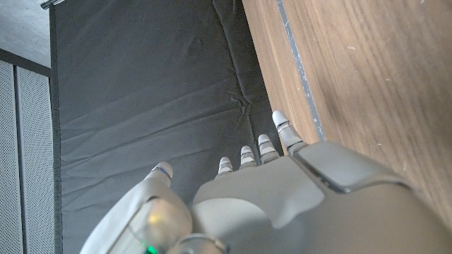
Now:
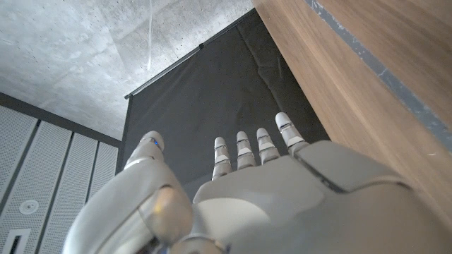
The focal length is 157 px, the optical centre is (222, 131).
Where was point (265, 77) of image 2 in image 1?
[219, 10]
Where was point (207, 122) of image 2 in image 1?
[157, 53]
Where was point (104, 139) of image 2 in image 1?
[23, 63]
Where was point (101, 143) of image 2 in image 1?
[19, 68]
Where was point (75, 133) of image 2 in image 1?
out of view
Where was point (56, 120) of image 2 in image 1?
out of view
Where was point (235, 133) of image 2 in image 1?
[186, 68]
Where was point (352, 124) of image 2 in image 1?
[273, 66]
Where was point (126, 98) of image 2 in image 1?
[44, 7]
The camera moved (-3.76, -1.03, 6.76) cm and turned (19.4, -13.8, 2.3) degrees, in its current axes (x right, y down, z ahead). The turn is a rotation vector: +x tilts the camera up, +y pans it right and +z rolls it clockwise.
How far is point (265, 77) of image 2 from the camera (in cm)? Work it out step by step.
In image 1: (219, 10)
Lens distortion: small, but non-square pixels can throw off triangulation
Depth ~ 61.3 cm
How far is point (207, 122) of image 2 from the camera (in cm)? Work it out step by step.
In image 1: (157, 53)
Lens distortion: small, but non-square pixels can throw off triangulation
Depth ~ 64.0 cm
